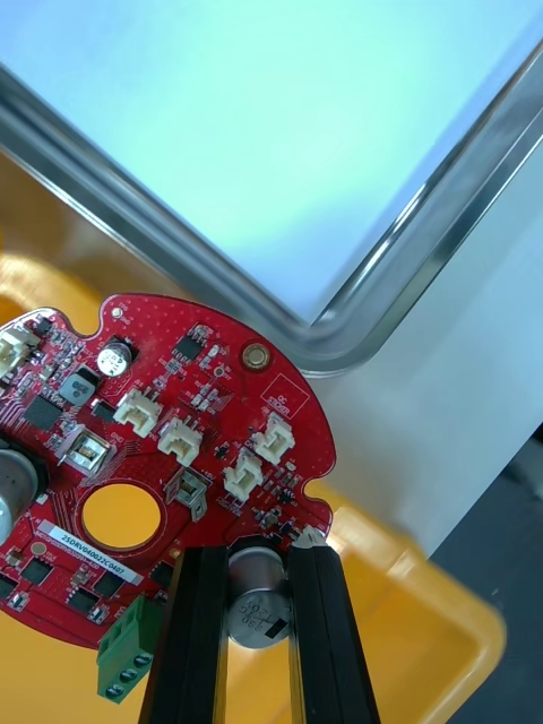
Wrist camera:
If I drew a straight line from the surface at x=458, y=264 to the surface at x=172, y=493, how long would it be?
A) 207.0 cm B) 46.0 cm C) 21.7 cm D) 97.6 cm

C

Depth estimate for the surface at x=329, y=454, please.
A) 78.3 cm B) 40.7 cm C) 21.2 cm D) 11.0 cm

D

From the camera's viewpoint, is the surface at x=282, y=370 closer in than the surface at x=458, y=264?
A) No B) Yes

B

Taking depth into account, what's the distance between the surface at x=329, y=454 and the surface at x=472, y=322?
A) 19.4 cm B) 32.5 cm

A

